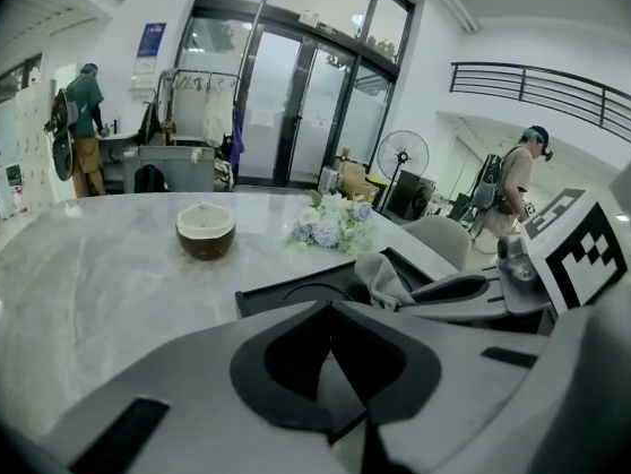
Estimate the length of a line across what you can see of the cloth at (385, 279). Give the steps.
Actual size ≈ 3.3 cm
Endpoints: (367, 290), (396, 274)
Apparent size = √((396 - 367)² + (290 - 274)²) = 33 px
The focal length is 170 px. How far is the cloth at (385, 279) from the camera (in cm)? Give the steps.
Depth = focal length · actual size / apparent size = 170 · 3.3 / 33 = 17.0 cm
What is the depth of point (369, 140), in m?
3.058
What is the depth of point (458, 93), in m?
2.549
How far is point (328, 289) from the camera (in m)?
0.188
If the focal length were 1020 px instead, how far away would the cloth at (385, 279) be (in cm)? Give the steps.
Depth = focal length · actual size / apparent size = 1020 · 3.3 / 33 = 102.0 cm
